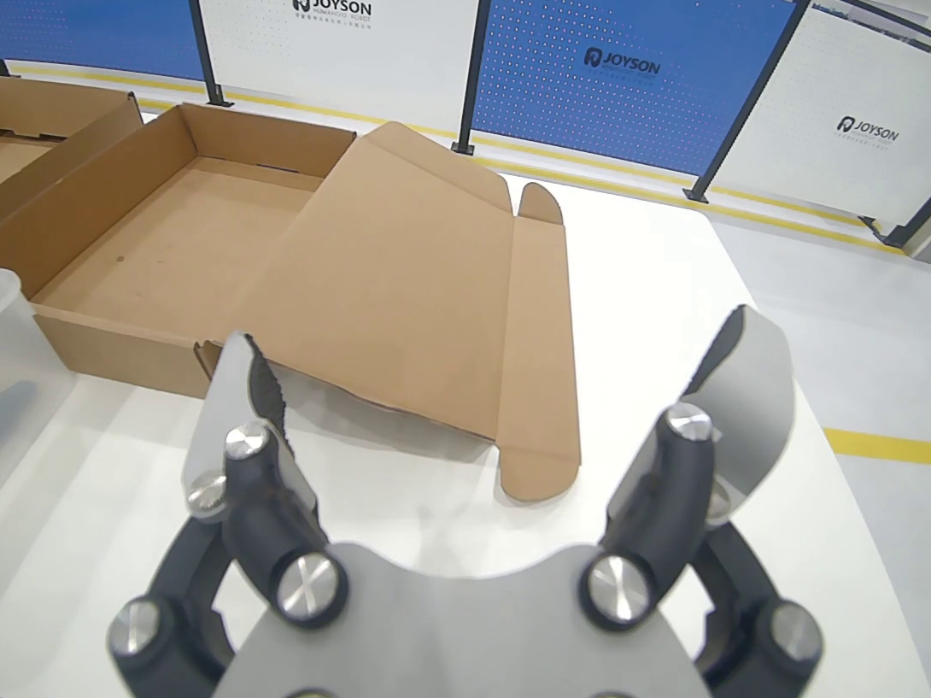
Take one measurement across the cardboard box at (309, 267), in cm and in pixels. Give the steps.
Real size ≈ 48.5 cm
Endpoints: (46, 191), (571, 344)
Size in pixels = √((571 - 46)² + (344 - 191)²) = 547 px
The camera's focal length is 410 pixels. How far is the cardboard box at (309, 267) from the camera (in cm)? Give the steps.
Depth = focal length · real size / size in pixels = 410 · 48.5 / 547 = 36.4 cm
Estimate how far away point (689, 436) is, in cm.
7.6
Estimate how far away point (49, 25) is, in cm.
209.8
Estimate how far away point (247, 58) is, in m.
2.219
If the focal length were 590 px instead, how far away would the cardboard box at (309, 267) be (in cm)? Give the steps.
Depth = focal length · real size / size in pixels = 590 · 48.5 / 547 = 52.3 cm
